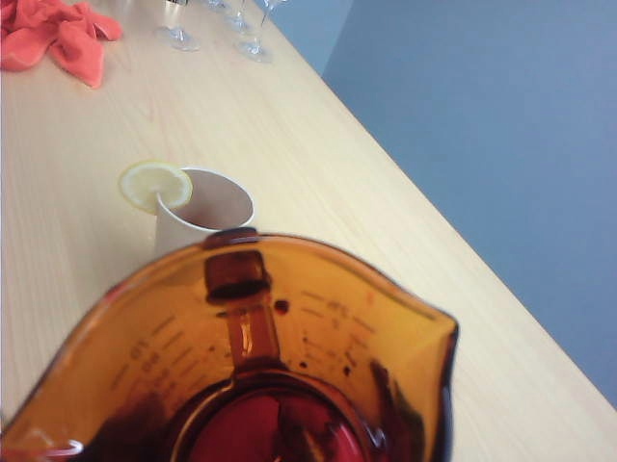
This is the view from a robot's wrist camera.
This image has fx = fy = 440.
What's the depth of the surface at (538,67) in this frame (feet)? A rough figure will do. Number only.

5

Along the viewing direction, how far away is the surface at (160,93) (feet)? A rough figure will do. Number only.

2

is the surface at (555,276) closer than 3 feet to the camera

no

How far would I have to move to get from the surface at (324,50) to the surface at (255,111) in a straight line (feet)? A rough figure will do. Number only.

7

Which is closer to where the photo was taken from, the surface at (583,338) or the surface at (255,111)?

surface at (255,111)

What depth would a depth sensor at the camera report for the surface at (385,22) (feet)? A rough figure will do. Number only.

7

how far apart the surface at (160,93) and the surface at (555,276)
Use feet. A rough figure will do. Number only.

5

